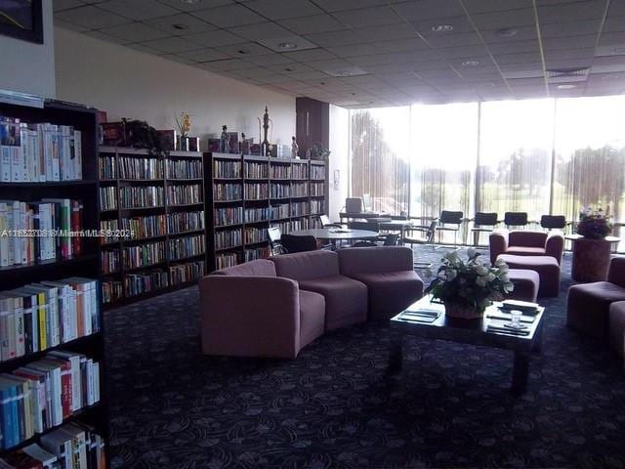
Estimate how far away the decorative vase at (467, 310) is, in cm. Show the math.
Endpoints: (445, 309), (483, 314)
Physical size ≈ 31.7 cm
Size in pixels = sqrt((483 - 445)^2 + (314 - 309)^2) = 38 px
Focal length ≈ 510 px
Depth = focal length * physical size / size in pixels = 510 * 31.7 / 38 = 425.4 cm
